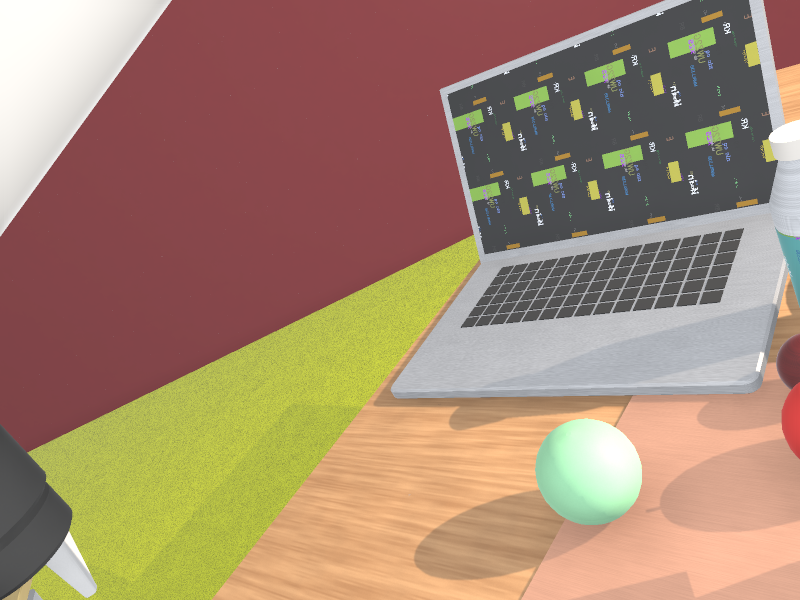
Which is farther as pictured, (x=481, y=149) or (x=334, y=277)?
(x=334, y=277)

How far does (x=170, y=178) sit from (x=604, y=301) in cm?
280.4

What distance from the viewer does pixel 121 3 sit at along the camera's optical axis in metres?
0.210

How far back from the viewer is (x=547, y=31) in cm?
285.8

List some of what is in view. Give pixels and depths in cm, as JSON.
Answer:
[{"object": "ball", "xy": [588, 472], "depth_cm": 41.9}]

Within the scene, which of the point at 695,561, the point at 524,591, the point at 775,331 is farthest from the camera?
the point at 775,331

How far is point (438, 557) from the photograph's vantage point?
0.502m

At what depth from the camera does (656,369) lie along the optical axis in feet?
1.748

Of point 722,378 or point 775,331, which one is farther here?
point 775,331

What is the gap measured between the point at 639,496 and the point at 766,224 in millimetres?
308

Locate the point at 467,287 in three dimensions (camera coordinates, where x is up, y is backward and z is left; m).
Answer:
(0.015, -0.811, -0.079)

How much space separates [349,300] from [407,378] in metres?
2.626

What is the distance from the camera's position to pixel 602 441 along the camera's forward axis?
42.7 centimetres

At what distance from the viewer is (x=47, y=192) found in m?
3.134

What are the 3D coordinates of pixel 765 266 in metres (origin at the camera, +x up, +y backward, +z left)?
(0.028, -0.572, -0.301)

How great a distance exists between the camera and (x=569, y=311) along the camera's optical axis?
659 millimetres

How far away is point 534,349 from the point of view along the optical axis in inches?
25.05

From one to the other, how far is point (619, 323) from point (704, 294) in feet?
0.237
